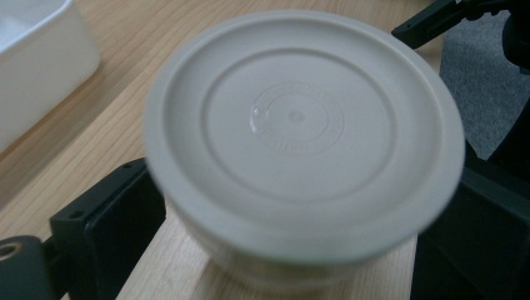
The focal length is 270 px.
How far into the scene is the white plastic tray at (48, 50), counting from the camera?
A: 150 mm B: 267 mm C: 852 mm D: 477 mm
A
